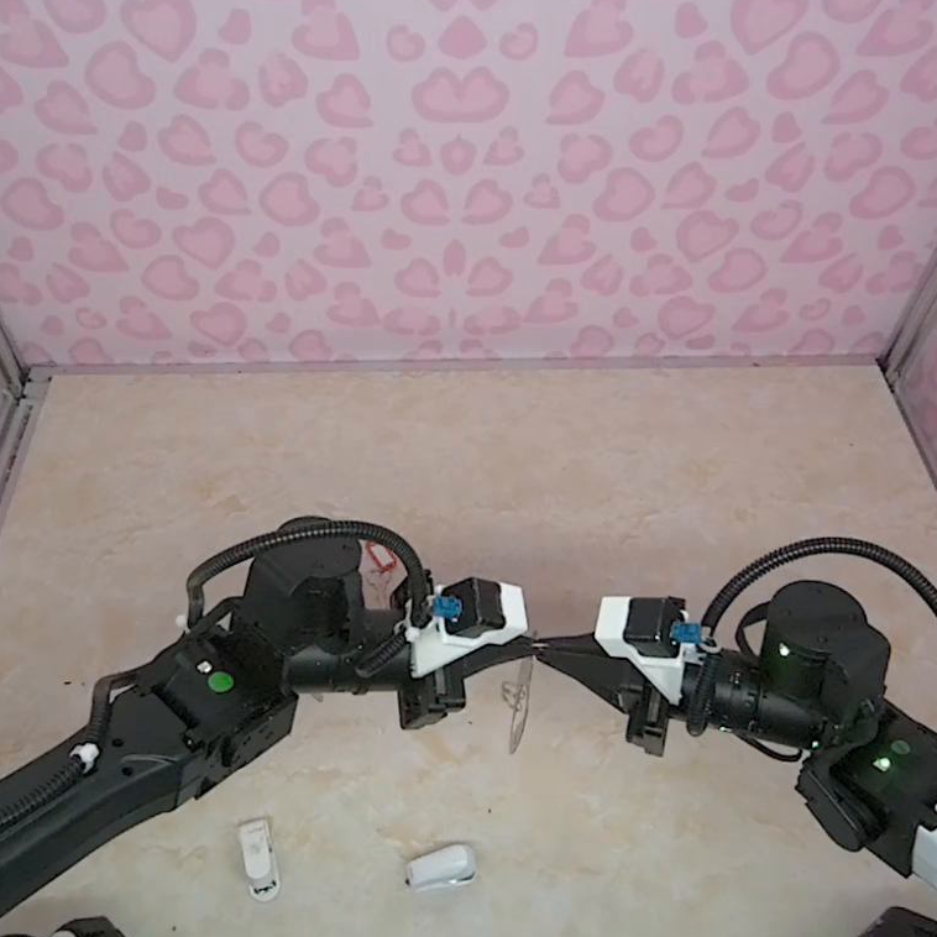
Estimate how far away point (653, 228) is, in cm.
110.4
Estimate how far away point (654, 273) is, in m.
1.150
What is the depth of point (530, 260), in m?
1.136
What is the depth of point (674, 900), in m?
0.818
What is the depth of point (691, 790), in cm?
87.7
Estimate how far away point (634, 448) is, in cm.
114.6
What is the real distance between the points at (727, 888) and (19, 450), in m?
0.935
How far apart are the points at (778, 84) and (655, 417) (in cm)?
40.9
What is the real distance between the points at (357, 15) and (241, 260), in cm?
33.2
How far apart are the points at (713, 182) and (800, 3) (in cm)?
20.4
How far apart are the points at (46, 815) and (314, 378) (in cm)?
80.0
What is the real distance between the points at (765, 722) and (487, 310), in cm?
69.0
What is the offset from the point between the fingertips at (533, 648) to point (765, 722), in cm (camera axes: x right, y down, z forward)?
14.7, 3.6, -6.5
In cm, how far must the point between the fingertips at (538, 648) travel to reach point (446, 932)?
29.3
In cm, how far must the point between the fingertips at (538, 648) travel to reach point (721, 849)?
32.3
